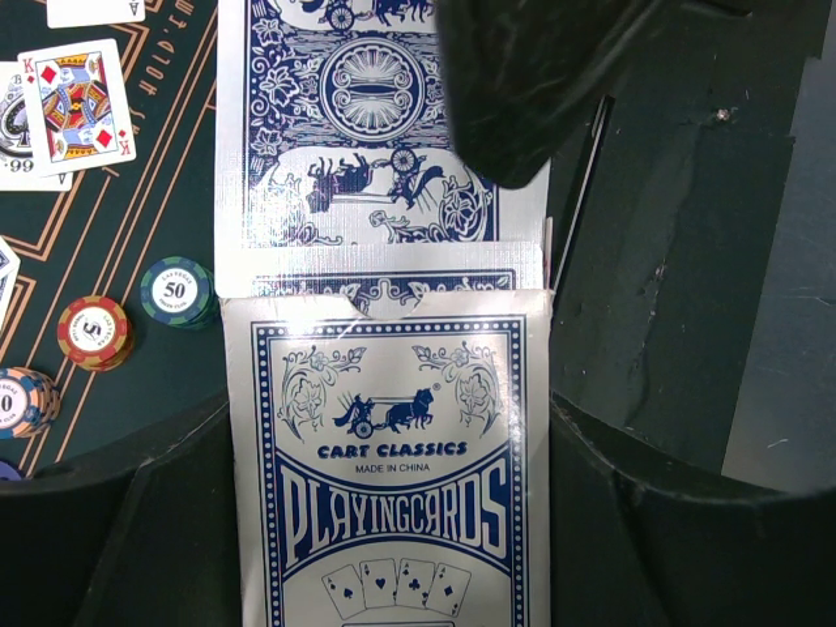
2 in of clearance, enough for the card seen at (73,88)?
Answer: no
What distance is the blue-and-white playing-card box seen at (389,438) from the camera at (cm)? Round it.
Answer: ~10 cm
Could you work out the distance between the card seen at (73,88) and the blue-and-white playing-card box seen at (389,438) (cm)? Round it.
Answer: ~37 cm
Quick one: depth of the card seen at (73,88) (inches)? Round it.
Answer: ~13 in
